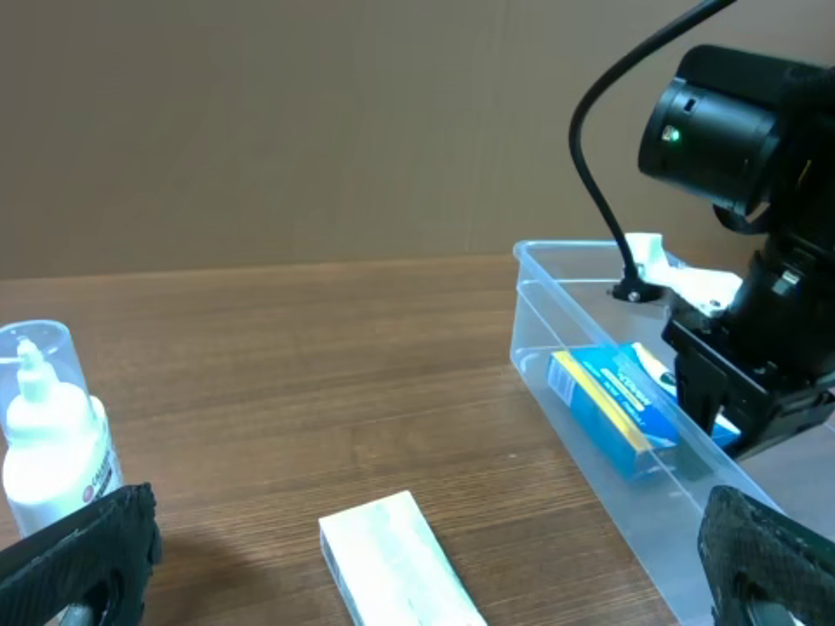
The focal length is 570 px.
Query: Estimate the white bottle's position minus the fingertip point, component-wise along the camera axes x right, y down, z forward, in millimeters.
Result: (-137, 24, 113)
